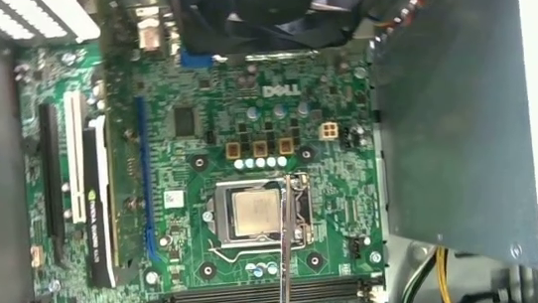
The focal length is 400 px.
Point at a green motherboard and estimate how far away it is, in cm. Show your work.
Pixel: (199, 147)
Edges: (29, 211), (377, 197)
Span in pixels = √((377 - 29)² + (211 - 197)²) = 348 px
True span ≈ 24.1 cm
Distance = focal length × true span / span in pixels = 400 × 24.1 / 348 = 27.7 cm
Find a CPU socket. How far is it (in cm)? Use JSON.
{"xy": [245, 207], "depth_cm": 26.9}
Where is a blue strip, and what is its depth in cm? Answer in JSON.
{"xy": [139, 101], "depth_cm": 26.3}
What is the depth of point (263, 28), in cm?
21.2
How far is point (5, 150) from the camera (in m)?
0.254
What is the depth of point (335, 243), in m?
0.277
